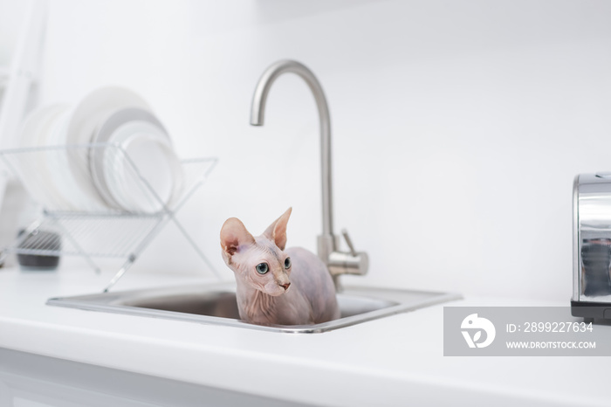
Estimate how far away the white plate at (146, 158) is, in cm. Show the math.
Edge pixels: (118, 126), (180, 193)
Physical span ≈ 22.4 cm
Span in the image = √((180 - 118)² + (193 - 126)²) = 91 px
Focal length ≈ 590 px
Distance from the camera = focal length · physical span / span in the image = 590 · 22.4 / 91 = 145.2 cm
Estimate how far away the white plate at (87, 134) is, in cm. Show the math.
Edge pixels: (143, 99), (75, 180)
Physical span ≈ 26.4 cm
Span in the image = √((143 - 75)² + (180 - 99)²) = 106 px
Distance from the camera = focal length · physical span / span in the image = 590 · 26.4 / 106 = 146.9 cm
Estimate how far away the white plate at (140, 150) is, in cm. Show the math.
Edge pixels: (122, 108), (122, 207)
Physical span ≈ 24.2 cm
Span in the image = 207 - 108 = 99 px
Distance from the camera = focal length · physical span / span in the image = 590 · 24.2 / 99 = 144.2 cm
